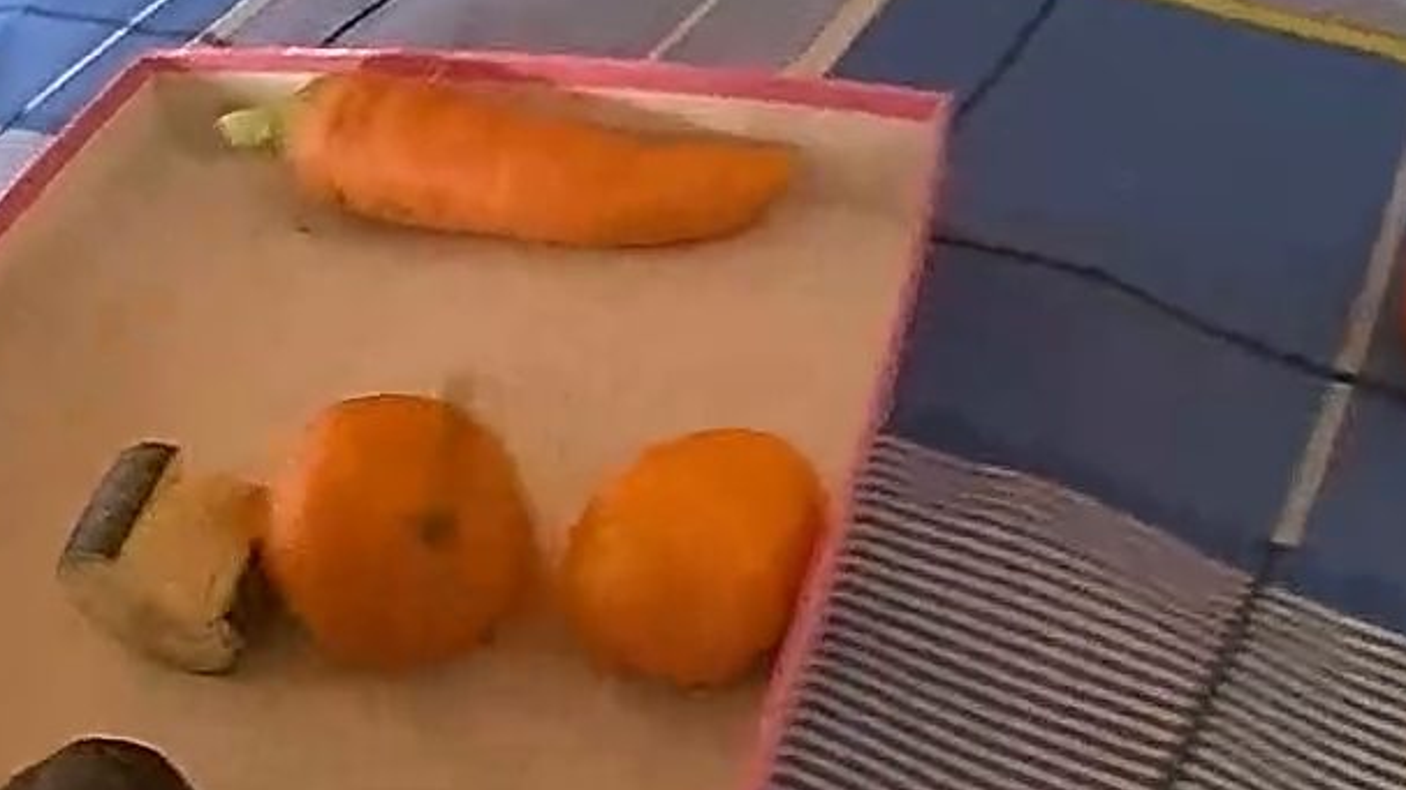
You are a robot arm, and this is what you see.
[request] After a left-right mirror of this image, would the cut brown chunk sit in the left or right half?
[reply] Right.
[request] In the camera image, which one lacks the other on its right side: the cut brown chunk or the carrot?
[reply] The carrot.
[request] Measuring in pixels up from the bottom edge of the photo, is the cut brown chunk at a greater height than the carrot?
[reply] No.
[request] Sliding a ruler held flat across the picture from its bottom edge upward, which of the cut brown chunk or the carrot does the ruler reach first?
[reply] The cut brown chunk.
